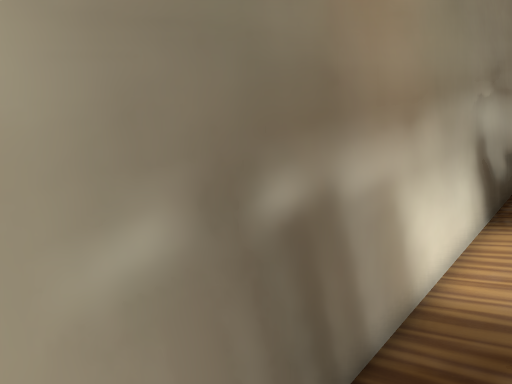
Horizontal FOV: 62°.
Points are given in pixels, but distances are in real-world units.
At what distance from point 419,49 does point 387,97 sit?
0.135 m

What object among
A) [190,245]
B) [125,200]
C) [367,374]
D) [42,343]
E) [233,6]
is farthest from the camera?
[367,374]

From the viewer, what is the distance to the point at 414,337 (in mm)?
472

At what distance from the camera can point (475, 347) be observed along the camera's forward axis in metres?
0.432

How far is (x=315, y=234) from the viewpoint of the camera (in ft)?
1.272

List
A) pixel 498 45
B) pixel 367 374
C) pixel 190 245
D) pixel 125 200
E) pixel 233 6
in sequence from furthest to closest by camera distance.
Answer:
pixel 498 45
pixel 367 374
pixel 233 6
pixel 190 245
pixel 125 200

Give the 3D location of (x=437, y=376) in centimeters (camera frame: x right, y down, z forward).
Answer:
(17.1, 17.4, 40.1)

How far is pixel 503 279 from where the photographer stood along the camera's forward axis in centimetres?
55.9

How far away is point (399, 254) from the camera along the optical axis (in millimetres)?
511

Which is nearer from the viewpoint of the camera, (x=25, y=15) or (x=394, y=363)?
(x=25, y=15)

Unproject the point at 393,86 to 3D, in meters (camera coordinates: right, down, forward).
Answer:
(0.169, -0.130, 0.522)

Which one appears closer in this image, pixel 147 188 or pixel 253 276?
pixel 147 188

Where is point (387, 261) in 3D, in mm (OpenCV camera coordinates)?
(151, 80, 488)

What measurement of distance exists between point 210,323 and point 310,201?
0.483ft

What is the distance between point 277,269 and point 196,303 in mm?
85

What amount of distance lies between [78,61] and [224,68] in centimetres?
11.1

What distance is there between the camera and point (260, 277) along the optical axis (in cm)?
33.2

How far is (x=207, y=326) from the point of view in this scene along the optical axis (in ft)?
0.954

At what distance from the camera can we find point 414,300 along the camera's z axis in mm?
535

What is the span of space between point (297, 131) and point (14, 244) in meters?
0.242

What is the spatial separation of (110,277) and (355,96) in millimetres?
321

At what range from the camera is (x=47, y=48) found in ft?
0.729

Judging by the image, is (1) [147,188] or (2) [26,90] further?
(1) [147,188]
